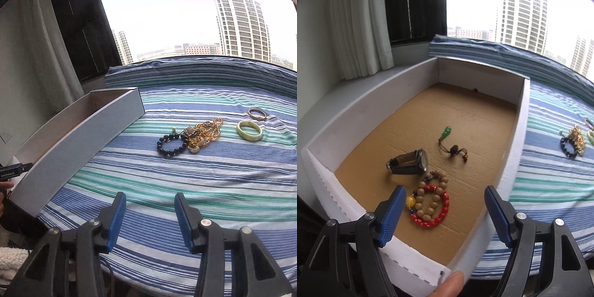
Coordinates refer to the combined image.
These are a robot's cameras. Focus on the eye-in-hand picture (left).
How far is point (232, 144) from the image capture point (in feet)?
0.92

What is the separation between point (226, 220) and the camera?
0.550 ft

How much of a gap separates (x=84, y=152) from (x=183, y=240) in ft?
1.01

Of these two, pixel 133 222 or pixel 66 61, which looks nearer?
pixel 133 222

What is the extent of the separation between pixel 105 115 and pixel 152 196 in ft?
0.81

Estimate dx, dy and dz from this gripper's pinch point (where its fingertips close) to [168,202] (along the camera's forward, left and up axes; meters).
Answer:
(0.092, -0.030, -0.046)

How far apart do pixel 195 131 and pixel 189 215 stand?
0.27 meters

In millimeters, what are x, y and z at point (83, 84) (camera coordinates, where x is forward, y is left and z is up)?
(879, 478, 480)

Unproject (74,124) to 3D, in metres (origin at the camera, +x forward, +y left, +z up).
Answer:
(0.573, 0.340, 0.111)

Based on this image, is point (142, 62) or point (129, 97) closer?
point (129, 97)

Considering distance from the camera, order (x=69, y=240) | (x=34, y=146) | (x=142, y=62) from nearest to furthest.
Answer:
(x=69, y=240)
(x=34, y=146)
(x=142, y=62)

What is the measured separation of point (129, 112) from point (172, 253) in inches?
15.11

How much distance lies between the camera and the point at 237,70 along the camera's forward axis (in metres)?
0.48

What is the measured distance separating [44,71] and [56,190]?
0.95 m

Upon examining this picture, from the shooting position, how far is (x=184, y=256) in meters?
0.14

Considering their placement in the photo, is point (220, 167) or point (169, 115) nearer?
point (220, 167)

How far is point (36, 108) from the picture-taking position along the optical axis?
2.736 ft

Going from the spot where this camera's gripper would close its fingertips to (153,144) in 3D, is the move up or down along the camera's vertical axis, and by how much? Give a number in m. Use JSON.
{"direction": "up", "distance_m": 0.054}

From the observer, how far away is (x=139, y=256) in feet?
0.52

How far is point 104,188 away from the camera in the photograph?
275 mm

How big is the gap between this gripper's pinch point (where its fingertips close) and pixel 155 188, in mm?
125

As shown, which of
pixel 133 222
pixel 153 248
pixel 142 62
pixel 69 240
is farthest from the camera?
pixel 142 62

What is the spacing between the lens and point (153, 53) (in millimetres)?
737

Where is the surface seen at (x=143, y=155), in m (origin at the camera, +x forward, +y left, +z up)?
(0.321, 0.013, -0.017)

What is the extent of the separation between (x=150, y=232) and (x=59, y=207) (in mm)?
217

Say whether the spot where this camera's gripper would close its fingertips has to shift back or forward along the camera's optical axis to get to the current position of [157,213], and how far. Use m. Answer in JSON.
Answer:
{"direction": "forward", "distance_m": 0.082}

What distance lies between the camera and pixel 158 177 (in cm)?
26.5
